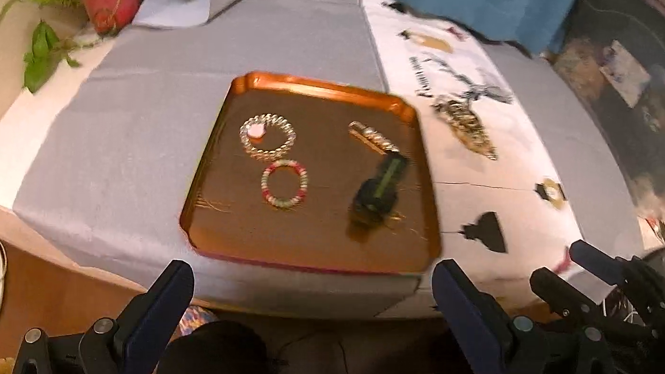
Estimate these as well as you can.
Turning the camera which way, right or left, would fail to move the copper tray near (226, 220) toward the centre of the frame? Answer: Right
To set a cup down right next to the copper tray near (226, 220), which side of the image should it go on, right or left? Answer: Left
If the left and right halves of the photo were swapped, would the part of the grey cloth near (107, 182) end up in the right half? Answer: Yes
